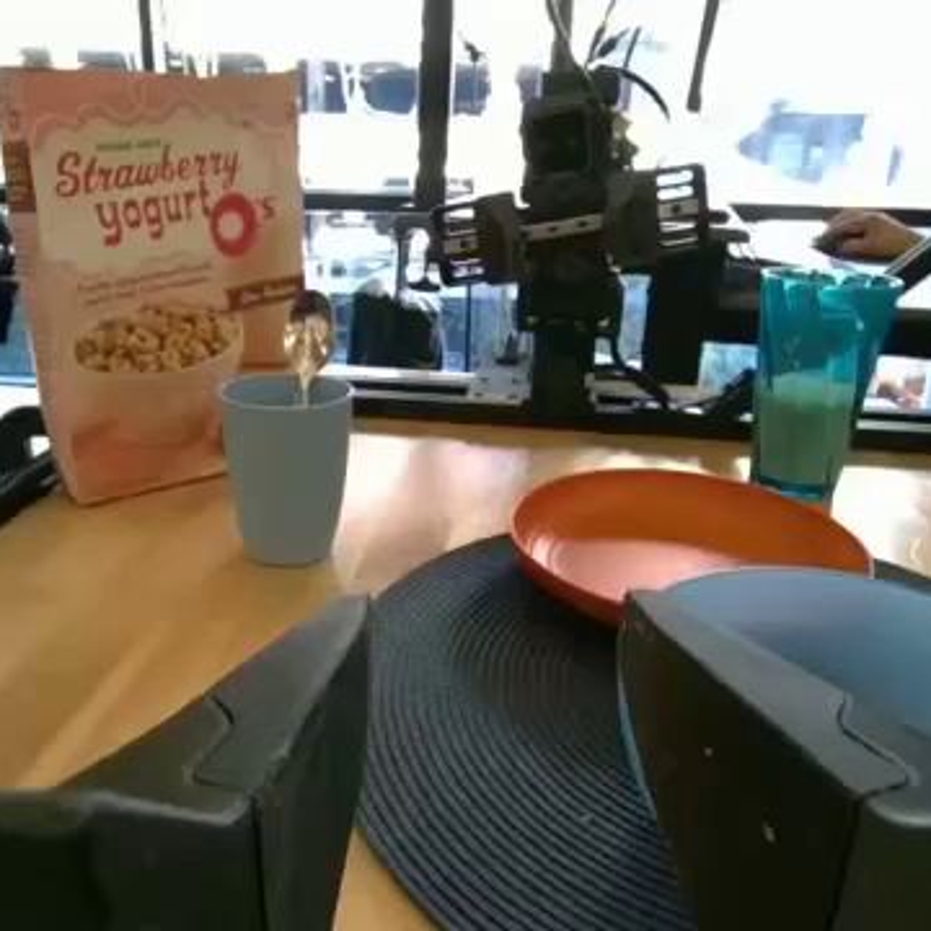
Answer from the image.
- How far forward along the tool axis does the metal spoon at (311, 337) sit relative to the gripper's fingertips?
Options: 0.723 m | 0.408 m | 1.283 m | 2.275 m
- 0.408 m
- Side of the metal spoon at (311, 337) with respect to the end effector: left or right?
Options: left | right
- left
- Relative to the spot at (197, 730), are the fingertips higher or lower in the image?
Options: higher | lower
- higher
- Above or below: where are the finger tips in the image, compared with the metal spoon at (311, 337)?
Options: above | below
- below
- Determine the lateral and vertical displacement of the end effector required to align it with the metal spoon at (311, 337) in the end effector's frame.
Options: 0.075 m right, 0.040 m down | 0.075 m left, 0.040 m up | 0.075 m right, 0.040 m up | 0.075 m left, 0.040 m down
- 0.075 m left, 0.040 m down
